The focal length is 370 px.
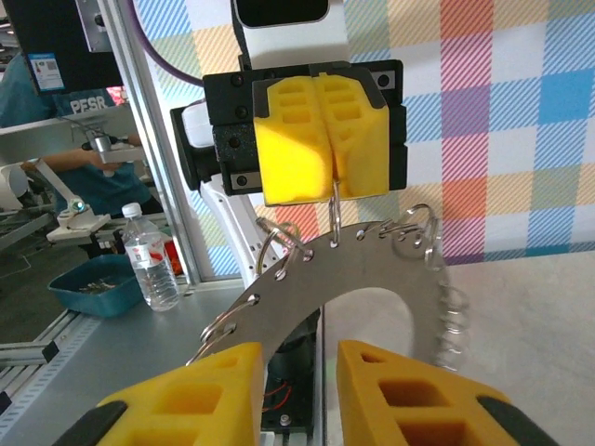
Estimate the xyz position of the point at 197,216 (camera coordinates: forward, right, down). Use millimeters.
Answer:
(802, -210, -18)

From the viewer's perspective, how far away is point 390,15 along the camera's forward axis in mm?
624

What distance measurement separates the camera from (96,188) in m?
1.307

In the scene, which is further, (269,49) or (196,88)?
(196,88)

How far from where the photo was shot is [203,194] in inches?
21.33

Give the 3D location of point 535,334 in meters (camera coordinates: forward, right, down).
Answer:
(0.541, 0.363, 0.164)

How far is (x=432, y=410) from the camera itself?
60 mm

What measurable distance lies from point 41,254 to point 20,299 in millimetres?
1012

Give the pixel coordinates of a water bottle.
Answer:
(149, 261)

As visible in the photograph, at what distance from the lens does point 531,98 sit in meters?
0.662

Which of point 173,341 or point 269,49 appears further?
point 173,341

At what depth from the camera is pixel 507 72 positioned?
0.647 metres

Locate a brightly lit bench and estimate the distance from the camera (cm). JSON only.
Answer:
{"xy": [93, 334], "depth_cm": 72.4}

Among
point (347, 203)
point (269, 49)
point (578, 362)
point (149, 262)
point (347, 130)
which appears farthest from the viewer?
point (347, 203)

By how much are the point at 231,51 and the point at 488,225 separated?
24.67 inches

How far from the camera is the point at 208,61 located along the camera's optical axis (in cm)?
69.1

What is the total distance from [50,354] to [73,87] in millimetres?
547

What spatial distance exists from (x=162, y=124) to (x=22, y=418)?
1.796ft

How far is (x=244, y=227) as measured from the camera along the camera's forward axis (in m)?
0.504
